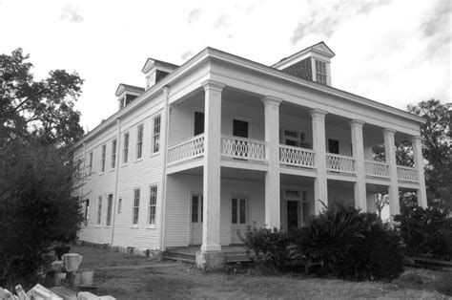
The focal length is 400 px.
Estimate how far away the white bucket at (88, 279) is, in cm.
889.8
